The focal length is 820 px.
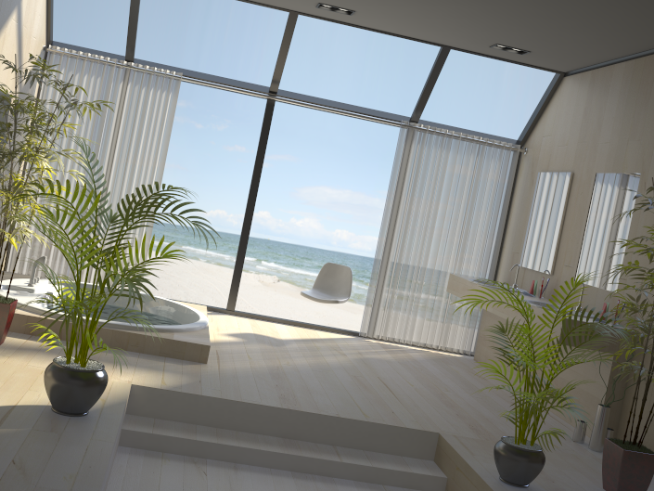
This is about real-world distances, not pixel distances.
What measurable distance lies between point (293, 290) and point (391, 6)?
1237 cm

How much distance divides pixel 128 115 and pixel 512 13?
11.4 feet

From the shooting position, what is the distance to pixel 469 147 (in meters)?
7.84

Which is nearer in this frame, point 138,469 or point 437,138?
point 138,469

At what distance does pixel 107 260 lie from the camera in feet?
12.7

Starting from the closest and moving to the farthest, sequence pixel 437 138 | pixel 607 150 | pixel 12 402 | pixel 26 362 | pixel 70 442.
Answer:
pixel 70 442 < pixel 12 402 < pixel 26 362 < pixel 607 150 < pixel 437 138

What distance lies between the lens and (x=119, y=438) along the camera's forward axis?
4307 millimetres

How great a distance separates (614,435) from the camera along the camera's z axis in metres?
5.58

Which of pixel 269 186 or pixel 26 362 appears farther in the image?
pixel 269 186

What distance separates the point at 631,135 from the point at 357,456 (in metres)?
3.16

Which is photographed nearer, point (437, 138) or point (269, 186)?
point (437, 138)

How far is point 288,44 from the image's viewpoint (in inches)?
282

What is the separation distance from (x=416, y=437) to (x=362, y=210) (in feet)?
43.5

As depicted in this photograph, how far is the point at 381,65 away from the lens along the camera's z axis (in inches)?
703

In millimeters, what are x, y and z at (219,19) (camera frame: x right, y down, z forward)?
(-2311, -4864, 17405)

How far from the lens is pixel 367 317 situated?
25.6 ft

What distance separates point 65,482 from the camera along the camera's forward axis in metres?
3.12

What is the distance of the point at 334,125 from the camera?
58.8 ft

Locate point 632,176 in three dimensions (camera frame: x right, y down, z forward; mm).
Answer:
(2195, -496, 5956)

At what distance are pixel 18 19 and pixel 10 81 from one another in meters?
0.48

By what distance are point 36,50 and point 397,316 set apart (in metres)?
4.02

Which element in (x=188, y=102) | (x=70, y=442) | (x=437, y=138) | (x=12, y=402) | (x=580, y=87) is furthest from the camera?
(x=188, y=102)

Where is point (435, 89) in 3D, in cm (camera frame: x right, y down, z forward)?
(236, -340, 1784)
